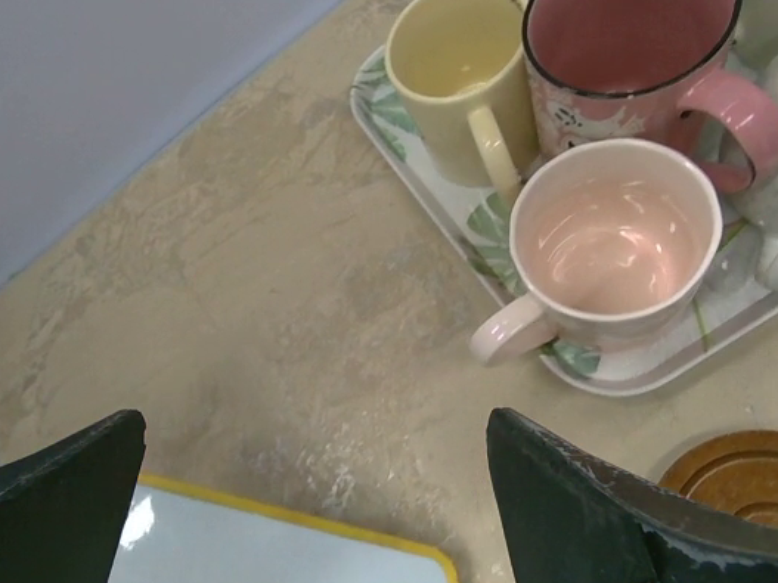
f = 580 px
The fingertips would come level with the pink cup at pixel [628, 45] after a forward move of 231 millimeters.
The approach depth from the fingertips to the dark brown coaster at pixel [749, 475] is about 52 millimeters.
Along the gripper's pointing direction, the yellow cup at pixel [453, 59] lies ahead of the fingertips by 284 millimeters.
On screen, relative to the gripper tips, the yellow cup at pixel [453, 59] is higher.
